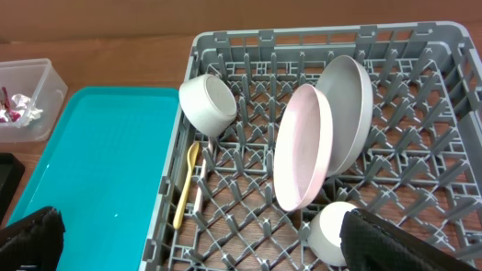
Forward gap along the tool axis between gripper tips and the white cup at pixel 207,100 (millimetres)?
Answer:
393 mm
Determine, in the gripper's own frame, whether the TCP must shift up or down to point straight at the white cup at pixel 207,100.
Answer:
down
